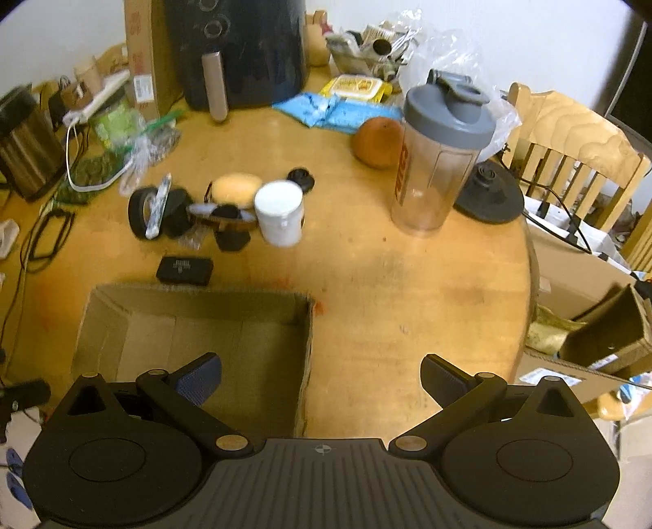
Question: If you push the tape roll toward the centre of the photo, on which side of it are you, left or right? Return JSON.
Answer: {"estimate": "left"}

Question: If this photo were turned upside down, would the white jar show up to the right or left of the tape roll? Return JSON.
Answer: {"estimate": "left"}

